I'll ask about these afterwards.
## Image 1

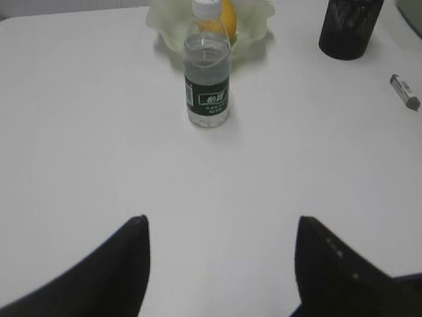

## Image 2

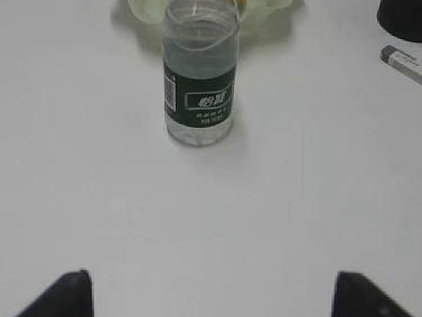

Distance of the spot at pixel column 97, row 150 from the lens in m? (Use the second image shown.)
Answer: The depth at the spot at pixel column 97, row 150 is 0.462 meters.
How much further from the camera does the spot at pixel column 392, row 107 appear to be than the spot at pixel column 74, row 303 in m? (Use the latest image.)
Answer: Taking the spot at pixel column 74, row 303 as the reference, the spot at pixel column 392, row 107 is farther away by 0.403 meters.
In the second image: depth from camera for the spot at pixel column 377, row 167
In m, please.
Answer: Along the camera's viewing axis, the spot at pixel column 377, row 167 is 0.458 meters out.
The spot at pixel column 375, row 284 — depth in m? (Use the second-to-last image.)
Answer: Along the camera's viewing axis, the spot at pixel column 375, row 284 is 0.077 meters out.
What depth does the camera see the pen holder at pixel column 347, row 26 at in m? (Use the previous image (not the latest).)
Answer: The camera is separated from the pen holder at pixel column 347, row 26 by 0.515 meters.
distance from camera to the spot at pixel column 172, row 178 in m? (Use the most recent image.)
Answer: In camera coordinates, the spot at pixel column 172, row 178 has a depth of 0.444 meters.
